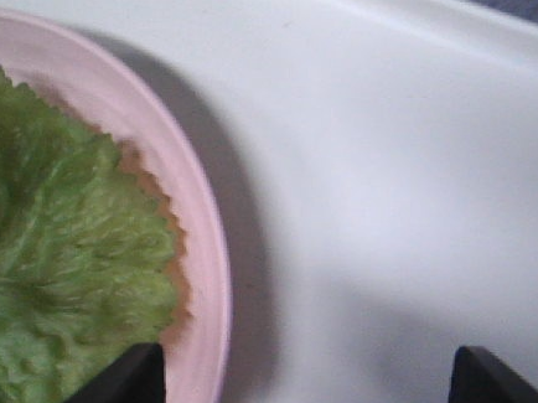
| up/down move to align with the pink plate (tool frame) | 5 cm up |
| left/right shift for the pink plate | 10 cm to the left |
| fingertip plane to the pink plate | 13 cm |
